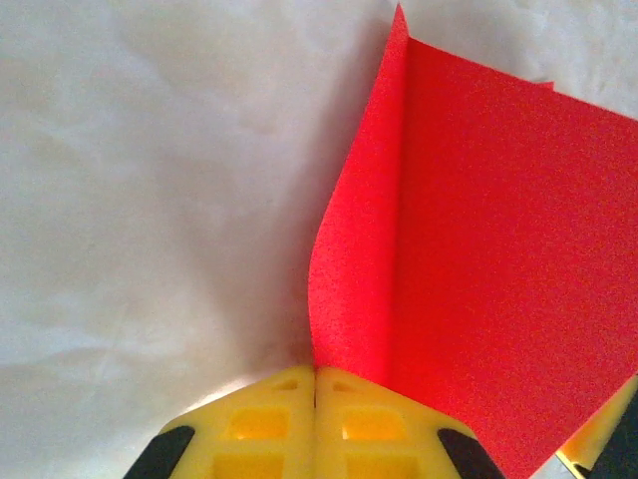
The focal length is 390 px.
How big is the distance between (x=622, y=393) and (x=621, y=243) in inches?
2.34

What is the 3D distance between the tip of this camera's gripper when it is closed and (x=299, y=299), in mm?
22

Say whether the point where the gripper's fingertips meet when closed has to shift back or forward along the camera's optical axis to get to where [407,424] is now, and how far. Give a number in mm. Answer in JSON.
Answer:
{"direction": "back", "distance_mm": 29}

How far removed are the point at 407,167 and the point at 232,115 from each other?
4.9 centimetres

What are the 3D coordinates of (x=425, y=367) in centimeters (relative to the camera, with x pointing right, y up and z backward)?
(3.3, -3.7, -11.5)

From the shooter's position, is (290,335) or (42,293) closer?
(42,293)

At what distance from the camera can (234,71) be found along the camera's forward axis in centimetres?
8.1

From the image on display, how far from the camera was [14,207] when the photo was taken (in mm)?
68

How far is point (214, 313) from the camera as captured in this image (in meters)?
0.091

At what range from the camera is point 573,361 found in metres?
0.097

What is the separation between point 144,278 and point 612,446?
14.1cm

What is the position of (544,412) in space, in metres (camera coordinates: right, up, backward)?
(0.062, -0.045, -0.103)

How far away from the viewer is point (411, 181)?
107mm

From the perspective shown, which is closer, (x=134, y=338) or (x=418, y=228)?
(x=134, y=338)

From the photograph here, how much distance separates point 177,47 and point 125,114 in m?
0.017

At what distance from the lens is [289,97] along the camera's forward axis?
89 mm

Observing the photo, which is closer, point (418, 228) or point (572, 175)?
point (572, 175)

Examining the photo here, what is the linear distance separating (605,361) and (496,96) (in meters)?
0.069

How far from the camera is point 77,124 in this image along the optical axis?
0.070m

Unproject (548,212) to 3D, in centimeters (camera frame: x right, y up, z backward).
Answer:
(5.6, 0.7, -9.3)

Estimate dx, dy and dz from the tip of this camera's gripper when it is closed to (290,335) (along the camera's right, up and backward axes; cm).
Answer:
(-0.7, 1.0, -1.0)

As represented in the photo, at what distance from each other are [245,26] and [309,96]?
0.79 inches

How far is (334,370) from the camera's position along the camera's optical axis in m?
0.086

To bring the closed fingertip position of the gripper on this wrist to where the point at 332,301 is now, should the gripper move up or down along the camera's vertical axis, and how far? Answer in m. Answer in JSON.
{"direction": "up", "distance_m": 0.019}

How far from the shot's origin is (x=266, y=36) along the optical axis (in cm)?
8.3
